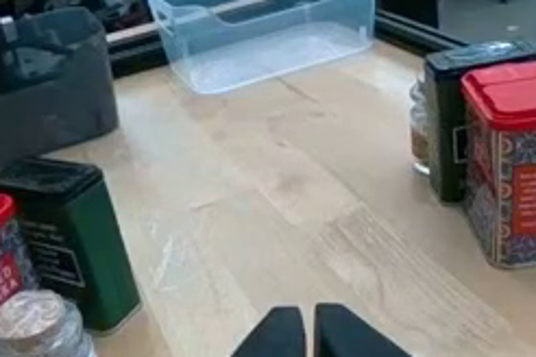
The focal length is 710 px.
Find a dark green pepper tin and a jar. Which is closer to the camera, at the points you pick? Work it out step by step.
Dark green pepper tin: pixel (55, 188), depth ≈ 32.0 cm
Jar: pixel (42, 345), depth ≈ 27.1 cm
Compare the depths: 27.1 < 32.0
Closer to the camera: jar
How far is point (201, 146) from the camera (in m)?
0.532
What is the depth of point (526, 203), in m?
0.324
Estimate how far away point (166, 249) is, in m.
0.414
